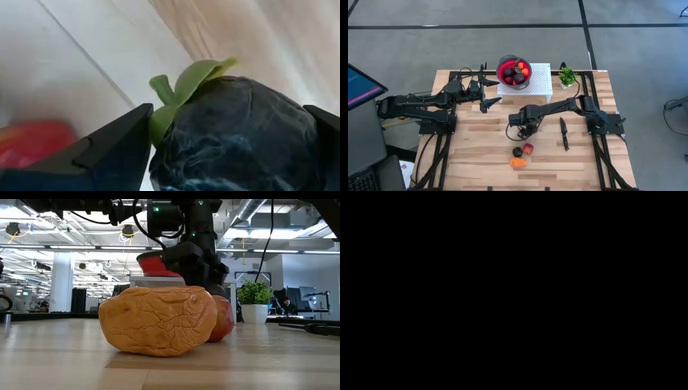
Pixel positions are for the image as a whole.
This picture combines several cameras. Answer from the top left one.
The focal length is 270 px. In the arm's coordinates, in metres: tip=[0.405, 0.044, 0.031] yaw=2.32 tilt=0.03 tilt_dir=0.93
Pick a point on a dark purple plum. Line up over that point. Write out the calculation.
Dark purple plum: pixel (236, 138)
Where the gripper would land: (229, 113)
Offset right in the image ≈ -0.002 m
Offset up in the image ≈ 0.011 m (as if seen from straight overhead; perspective puts the point's pixel below the landing spot)
Image right, in the arm's axes = (cos(yaw), sin(yaw)) = (cos(2.32), sin(2.32)) = (-0.681, 0.732)
Image up, in the arm's axes = (-sin(yaw), cos(yaw)) = (-0.732, -0.681)
Move = offset right × image right + offset up × image up = -0.002 × (-0.681, 0.732) + 0.011 × (-0.732, -0.681) = (-0.007, -0.009) m
New position = tip + move = (0.405, 0.044) + (-0.007, -0.009) = (0.398, 0.035) m
Distance to move = √((-0.007)² + (-0.009)²) = 0.011 m
Lined up to begin with (within 0.02 m)? 0.011 < 0.02, so yes
